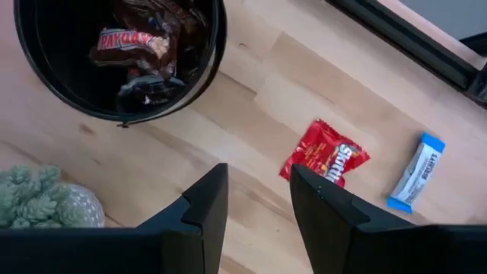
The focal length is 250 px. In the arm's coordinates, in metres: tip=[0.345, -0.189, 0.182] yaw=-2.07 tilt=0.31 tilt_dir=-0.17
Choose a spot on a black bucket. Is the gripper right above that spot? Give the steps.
Black bucket: pixel (58, 23)
Going straight down, the gripper lands at: (267, 140)
Gap right in the picture ≈ -0.169 m
Gap up in the picture ≈ 0.103 m
Picture right, in the arm's axes = (cos(yaw), sin(yaw)) = (cos(-2.07), sin(-2.07)) = (-0.479, -0.878)
Picture up, in the arm's axes = (-sin(yaw), cos(yaw)) = (0.878, -0.479)
Move = gap right · picture right + gap up · picture up = -0.169 · (-0.479, -0.878) + 0.103 · (0.878, -0.479) = (0.171, 0.099) m
New position = tip + move = (0.345, -0.189) + (0.171, 0.099) = (0.516, -0.090) m
Length of the move = √(0.171² + 0.099²) = 0.198 m
Lined up (within 0.02 m)? 0.198 ≥ 0.02, so no
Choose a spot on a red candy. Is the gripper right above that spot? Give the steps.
Red candy: pixel (327, 151)
Going straight down, the gripper lands at: (267, 140)
Gap right in the picture ≈ 0.068 m
Gap up in the picture ≈ -0.013 m
Picture right, in the arm's axes = (cos(yaw), sin(yaw)) = (cos(-2.07), sin(-2.07)) = (-0.479, -0.878)
Picture up, in the arm's axes = (-sin(yaw), cos(yaw)) = (0.878, -0.479)
Move = gap right · picture right + gap up · picture up = 0.068 · (-0.479, -0.878) + (-0.013) · (0.878, -0.479) = (-0.044, -0.053) m
New position = tip + move = (0.345, -0.189) + (-0.044, -0.053) = (0.301, -0.242) m
Length of the move = √((-0.044)² + (-0.053)²) = 0.069 m
Lined up (within 0.02 m)? 0.069 ≥ 0.02, so no
